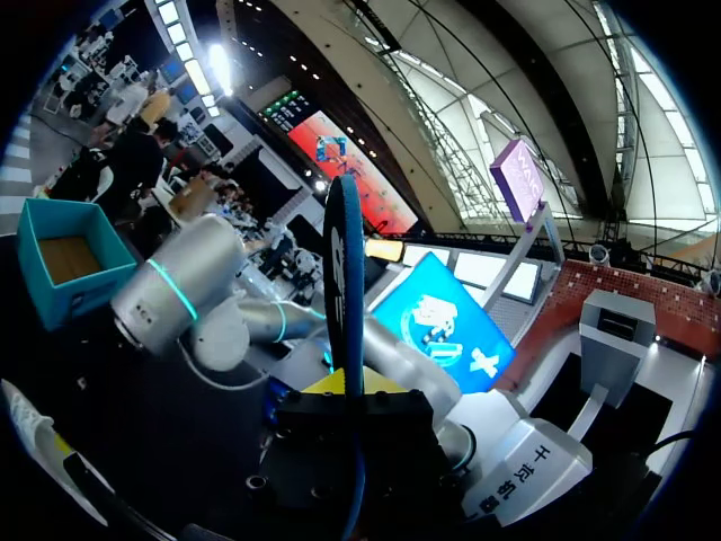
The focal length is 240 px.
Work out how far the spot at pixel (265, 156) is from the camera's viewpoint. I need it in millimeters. 5972 millimeters
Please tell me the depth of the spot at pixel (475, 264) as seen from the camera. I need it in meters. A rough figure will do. 3.42 meters
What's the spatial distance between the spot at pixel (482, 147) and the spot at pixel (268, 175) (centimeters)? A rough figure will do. 592 centimeters
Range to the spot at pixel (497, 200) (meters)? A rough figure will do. 4.99 meters
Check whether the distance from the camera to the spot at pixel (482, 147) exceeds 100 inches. yes
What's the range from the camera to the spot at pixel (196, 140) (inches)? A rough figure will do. 143 inches
